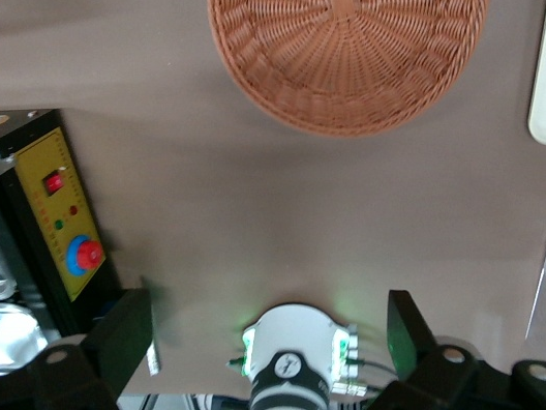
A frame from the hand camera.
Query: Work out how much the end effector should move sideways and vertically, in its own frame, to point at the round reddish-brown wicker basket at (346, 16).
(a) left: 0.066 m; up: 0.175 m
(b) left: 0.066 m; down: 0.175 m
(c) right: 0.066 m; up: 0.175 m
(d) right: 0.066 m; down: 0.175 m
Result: c
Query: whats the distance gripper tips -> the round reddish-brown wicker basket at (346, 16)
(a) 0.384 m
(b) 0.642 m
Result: a
